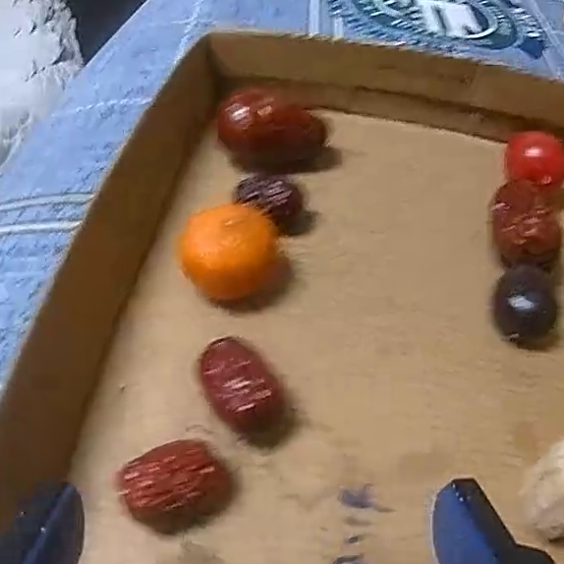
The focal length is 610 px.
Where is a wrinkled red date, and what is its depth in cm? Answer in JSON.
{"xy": [175, 482], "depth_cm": 15.0}
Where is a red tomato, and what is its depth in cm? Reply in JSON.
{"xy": [535, 158], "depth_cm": 22.2}
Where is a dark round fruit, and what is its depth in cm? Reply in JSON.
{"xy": [524, 292], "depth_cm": 18.5}
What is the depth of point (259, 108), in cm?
22.5
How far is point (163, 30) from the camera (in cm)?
30.6
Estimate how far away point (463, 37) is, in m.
0.328
